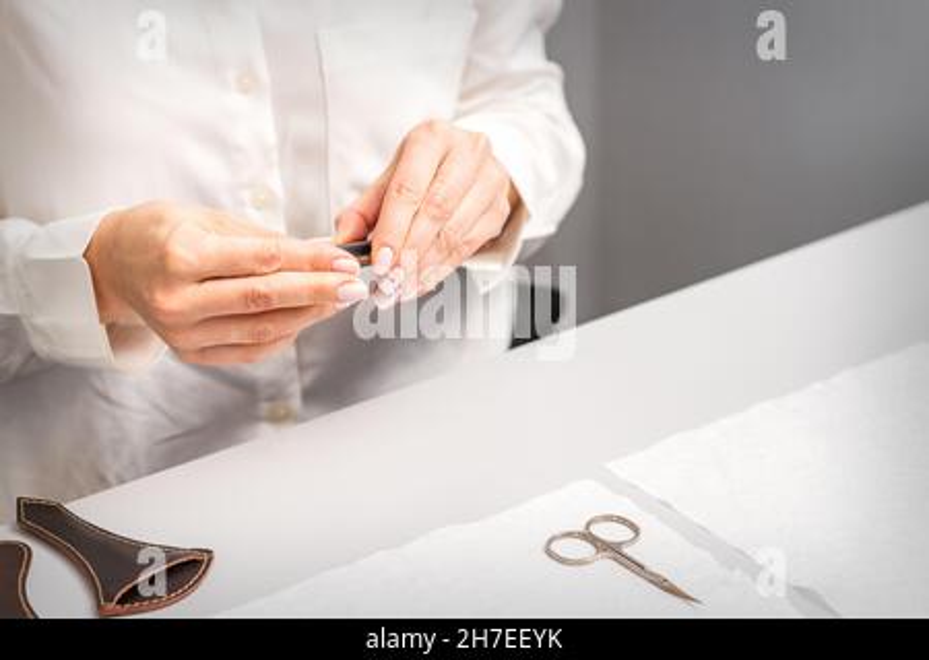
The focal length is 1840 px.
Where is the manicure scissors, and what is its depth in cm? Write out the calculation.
Pixel: (612, 551)
Opposite edges: (560, 533), (698, 601)
Size in the image = √((698 - 560)² + (601 - 533)²) = 154 px
Physical size ≈ 8.5 cm
Depth = focal length · physical size / size in the image = 1840 · 8.5 / 154 = 101.6 cm
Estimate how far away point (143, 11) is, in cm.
123.9
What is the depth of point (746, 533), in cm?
103.1
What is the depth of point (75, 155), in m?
1.251
